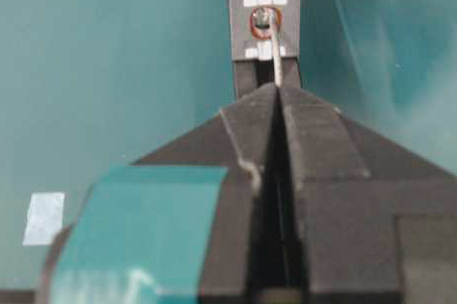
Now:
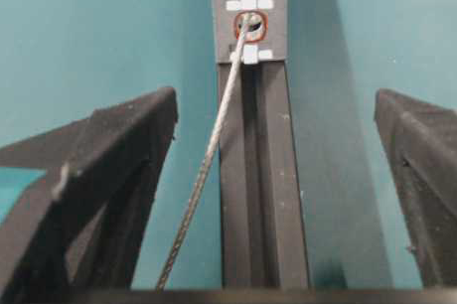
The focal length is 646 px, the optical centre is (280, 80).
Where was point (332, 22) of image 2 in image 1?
[336, 29]
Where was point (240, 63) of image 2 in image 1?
[255, 60]
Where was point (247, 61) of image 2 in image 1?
[262, 57]
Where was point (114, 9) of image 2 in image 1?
[127, 21]
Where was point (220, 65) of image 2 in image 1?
[235, 62]
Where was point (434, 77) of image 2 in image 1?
[435, 78]
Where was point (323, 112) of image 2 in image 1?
hidden
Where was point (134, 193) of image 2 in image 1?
on the gripper
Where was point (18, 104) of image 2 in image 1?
[38, 110]
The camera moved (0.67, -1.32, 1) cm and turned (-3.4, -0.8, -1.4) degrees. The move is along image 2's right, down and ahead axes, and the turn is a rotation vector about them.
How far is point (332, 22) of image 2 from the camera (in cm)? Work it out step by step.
Match in image 1: (336, 29)
Lens distortion: small
Corrected for the turn = (336, 29) rotated by (3.4, 0.8, 1.4) degrees = (347, -8)
Disparity in y = -8 − 22 = -30 px
Pixels from centre = -8 − 80 = -88 px
Depth = (focal length × move down − pixels from centre × move ahead) / disparity = (646 × (-1.32) − (-88) × 1) / (-30) = (-852.72 − (-88)) / (-30) = -764.72 / (-30) = 25.5 cm
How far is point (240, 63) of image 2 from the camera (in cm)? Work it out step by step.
Match in image 1: (255, 60)
Lens distortion: small
Corrected for the turn = (255, 60) rotated by (3.4, 0.8, 1.4) degrees = (265, 21)
Disparity in y = 21 − 63 = -42 px
Pixels from centre = 21 − 80 = -59 px
Depth = (focal length × move down − pixels from centre × move ahead) / disparity = (646 × (-1.32) − (-59) × 1) / (-42) = (-852.72 − (-59)) / (-42) = -793.72 / (-42) = 18.9 cm
